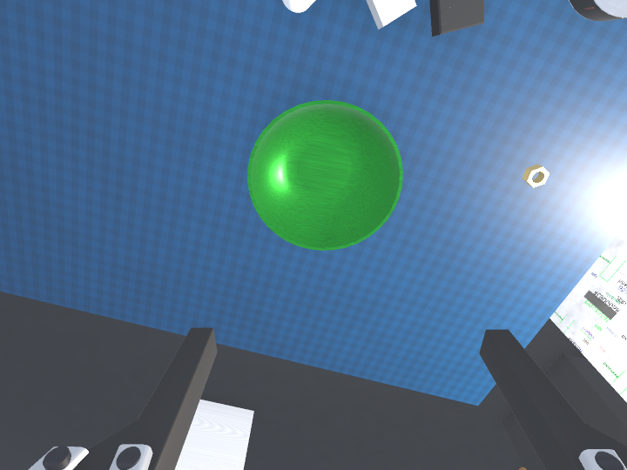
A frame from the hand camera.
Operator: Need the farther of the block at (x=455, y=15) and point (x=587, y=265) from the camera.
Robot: point (x=587, y=265)
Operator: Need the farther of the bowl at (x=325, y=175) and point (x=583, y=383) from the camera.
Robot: point (x=583, y=383)
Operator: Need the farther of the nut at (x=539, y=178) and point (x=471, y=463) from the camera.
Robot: point (x=471, y=463)
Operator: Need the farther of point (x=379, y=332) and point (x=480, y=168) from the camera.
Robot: point (x=379, y=332)
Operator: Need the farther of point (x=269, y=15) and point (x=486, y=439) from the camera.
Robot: point (x=486, y=439)
